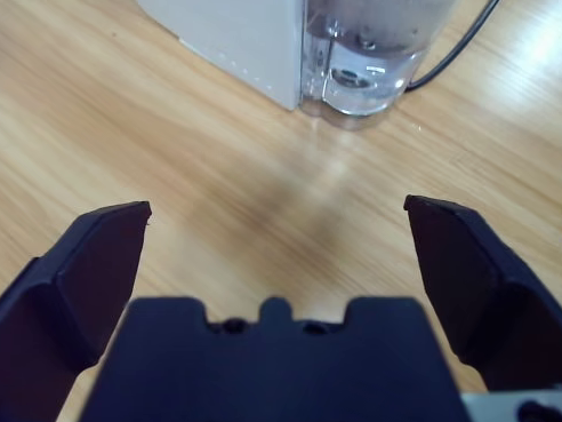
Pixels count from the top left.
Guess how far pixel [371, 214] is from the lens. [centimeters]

About 26.5 centimeters.

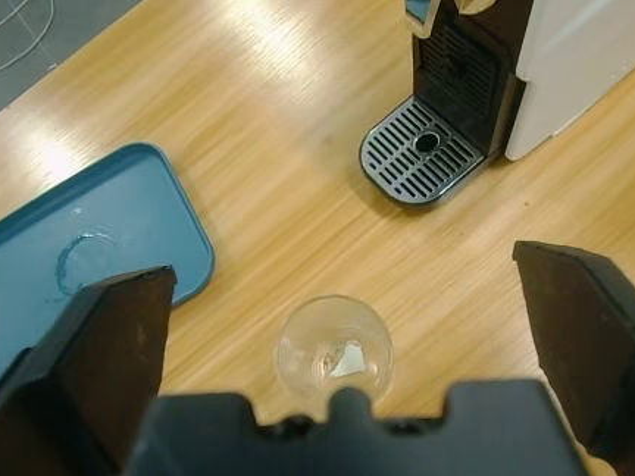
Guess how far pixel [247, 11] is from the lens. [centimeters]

About 48.9 centimeters.

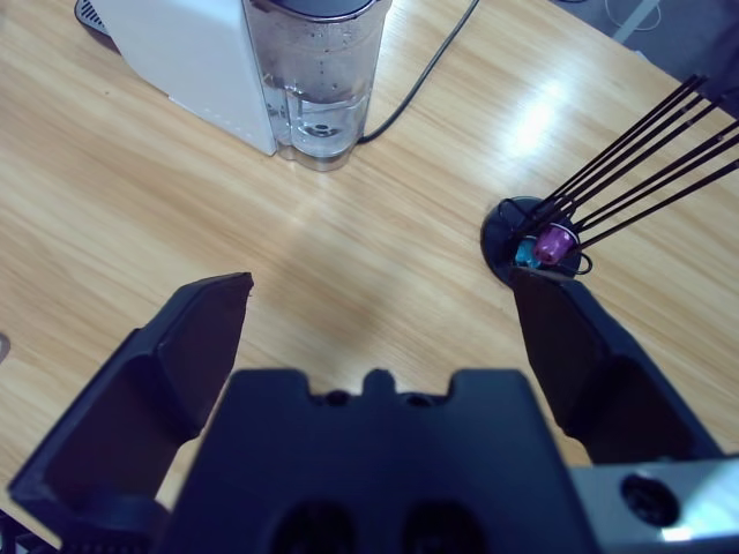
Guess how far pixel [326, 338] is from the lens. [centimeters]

About 32.0 centimeters.

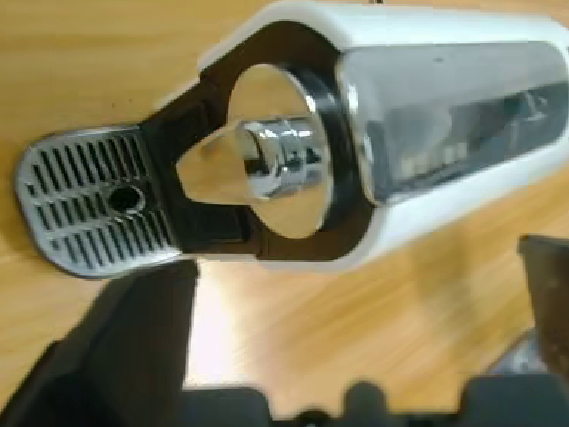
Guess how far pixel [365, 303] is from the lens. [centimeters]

About 43.7 centimeters.

